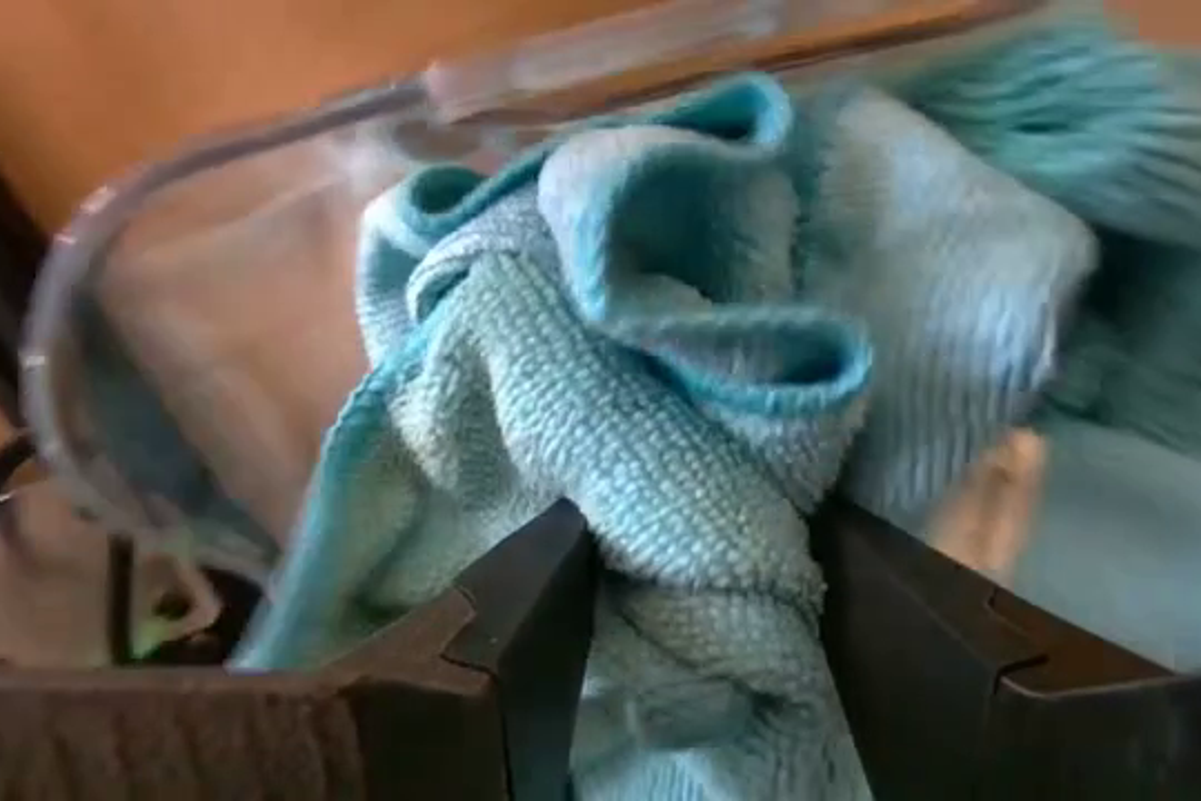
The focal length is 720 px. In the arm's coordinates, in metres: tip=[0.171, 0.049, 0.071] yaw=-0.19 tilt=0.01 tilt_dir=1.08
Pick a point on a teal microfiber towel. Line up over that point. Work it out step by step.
Teal microfiber towel: at (695, 446)
Where the gripper would land: (712, 532)
Error right in the image ~ -0.004 m
Error up in the image ~ 0.020 m
Image right, in the arm's axes = (cos(yaw), sin(yaw)) = (cos(-0.19), sin(-0.19)) = (0.982, -0.189)
Image up, in the arm's axes = (-sin(yaw), cos(yaw)) = (0.189, 0.982)
Move = error right * image right + error up * image up = -0.004 * (0.982, -0.189) + 0.020 * (0.189, 0.982) = (0.000, 0.020) m
Target = tip + move = (0.171, 0.049) + (0.000, 0.020) = (0.171, 0.069) m
Length of the move = sqrt(0.000**2 + 0.020**2) = 0.02000 m
Lined up before the move (within 0.02 m)? 0.02000 >= 0.02, so no
